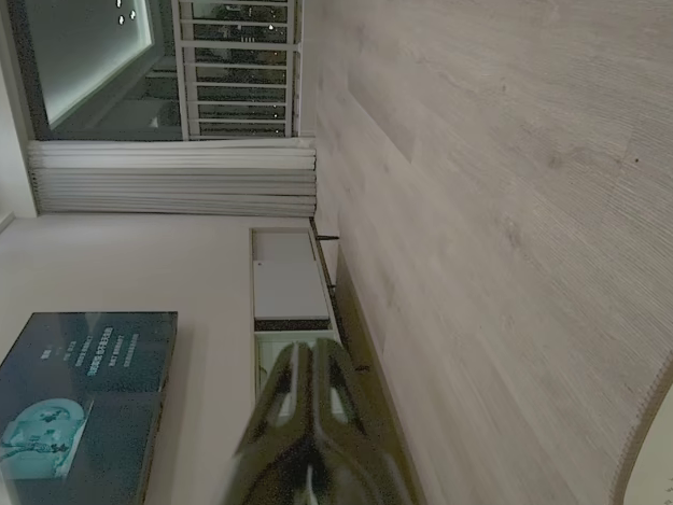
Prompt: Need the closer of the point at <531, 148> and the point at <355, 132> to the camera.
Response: The point at <531, 148>

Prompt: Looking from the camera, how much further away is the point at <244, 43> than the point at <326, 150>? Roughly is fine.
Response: 0.6 metres

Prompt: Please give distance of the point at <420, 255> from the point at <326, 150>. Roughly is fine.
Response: 2.1 metres

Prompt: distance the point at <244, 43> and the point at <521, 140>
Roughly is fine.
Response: 3.7 metres

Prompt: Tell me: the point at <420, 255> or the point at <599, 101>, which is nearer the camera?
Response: The point at <599, 101>

